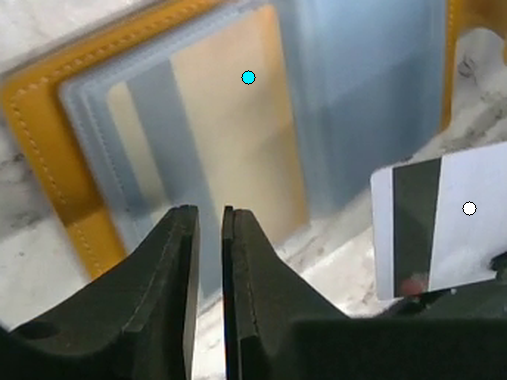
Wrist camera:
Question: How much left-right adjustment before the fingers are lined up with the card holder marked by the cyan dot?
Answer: It's 0.010m right.

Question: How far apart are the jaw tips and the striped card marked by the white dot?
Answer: approx 0.076m

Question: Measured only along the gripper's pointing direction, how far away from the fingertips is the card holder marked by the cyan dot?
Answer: 0.038m in the pointing direction.

